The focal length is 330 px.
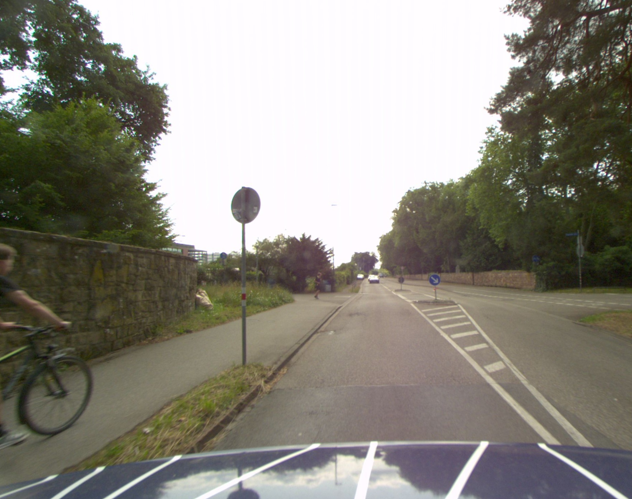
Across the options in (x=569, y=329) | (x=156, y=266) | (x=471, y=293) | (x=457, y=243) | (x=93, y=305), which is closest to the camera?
(x=93, y=305)

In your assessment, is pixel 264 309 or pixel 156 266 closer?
pixel 156 266

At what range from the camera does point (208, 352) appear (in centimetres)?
716

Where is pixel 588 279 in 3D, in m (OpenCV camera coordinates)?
(20.24, 2.08, 21.02)

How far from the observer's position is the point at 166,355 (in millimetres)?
6944

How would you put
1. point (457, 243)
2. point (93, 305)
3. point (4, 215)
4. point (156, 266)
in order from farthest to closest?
point (457, 243) > point (4, 215) > point (156, 266) > point (93, 305)

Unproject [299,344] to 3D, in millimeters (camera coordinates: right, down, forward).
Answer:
(-345, 2283, 7887)

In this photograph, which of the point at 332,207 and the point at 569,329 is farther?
the point at 332,207

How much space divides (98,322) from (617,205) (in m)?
17.9

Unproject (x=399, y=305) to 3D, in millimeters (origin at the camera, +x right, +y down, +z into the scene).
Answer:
(4322, 2832, 16027)

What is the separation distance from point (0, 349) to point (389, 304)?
49.8 feet

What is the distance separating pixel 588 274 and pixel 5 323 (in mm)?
28680

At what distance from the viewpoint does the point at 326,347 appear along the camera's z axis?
7538 mm

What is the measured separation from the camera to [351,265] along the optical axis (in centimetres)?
5740

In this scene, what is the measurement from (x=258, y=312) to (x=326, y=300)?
829 centimetres

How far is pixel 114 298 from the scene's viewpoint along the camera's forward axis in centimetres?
680

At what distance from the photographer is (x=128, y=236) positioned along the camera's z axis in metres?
13.5

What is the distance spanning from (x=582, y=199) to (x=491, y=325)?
8.28 m

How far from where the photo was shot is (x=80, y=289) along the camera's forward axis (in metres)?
5.99

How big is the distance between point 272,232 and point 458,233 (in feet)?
87.3

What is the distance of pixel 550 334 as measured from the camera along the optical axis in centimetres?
841

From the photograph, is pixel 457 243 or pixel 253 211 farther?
pixel 457 243

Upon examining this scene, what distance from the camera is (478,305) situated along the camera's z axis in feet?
52.9
